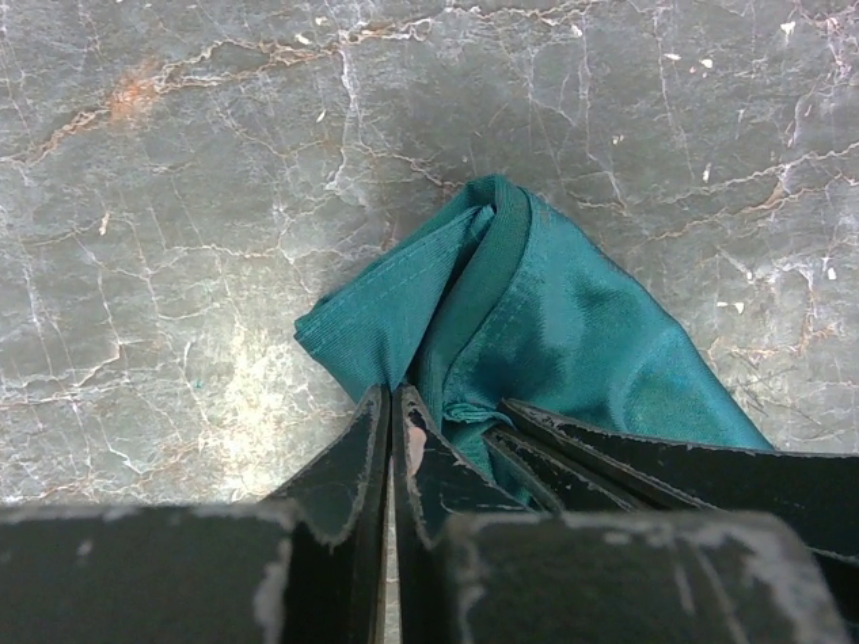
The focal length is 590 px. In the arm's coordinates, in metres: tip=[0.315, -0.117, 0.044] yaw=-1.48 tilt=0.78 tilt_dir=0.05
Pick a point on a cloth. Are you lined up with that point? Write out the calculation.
Cloth: pixel (491, 315)
Where the gripper would land, going straight down: (387, 375)
Offset right in the picture ≈ 0.028 m
Offset up in the picture ≈ 0.021 m
Picture right, in the arm's axes = (cos(yaw), sin(yaw)) = (cos(-1.48), sin(-1.48)) = (0.091, -0.996)
Picture up, in the arm's axes = (-sin(yaw), cos(yaw)) = (0.996, 0.091)
Move = offset right * picture right + offset up * picture up = 0.028 * (0.091, -0.996) + 0.021 * (0.996, 0.091) = (0.023, -0.026) m
Goal = tip + move = (0.315, -0.117) + (0.023, -0.026) = (0.338, -0.143) m
Length of the move = sqrt(0.023^2 + (-0.026)^2) = 0.035 m
Lined up (within 0.02 m)? 0.035 >= 0.02, so no
